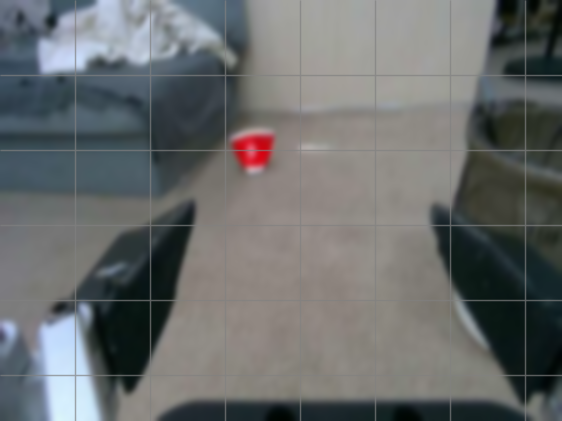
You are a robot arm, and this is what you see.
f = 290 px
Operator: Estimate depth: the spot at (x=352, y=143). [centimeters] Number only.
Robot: 112.5
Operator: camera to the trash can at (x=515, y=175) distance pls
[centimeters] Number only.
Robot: 35.8
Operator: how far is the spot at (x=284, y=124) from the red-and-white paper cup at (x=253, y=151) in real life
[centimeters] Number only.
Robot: 40.1
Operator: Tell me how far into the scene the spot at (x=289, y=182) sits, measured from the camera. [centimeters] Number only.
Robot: 92.4
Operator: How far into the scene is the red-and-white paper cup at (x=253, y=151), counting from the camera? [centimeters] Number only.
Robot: 97.7
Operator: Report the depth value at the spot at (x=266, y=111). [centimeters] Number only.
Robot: 150.6
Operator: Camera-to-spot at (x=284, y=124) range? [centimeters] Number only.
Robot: 133.2
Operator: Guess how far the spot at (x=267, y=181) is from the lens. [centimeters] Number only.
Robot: 93.1
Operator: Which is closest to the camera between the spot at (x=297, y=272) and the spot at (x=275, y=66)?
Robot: spot at (x=297, y=272)
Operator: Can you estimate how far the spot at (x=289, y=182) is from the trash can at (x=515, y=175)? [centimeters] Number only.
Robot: 62.7
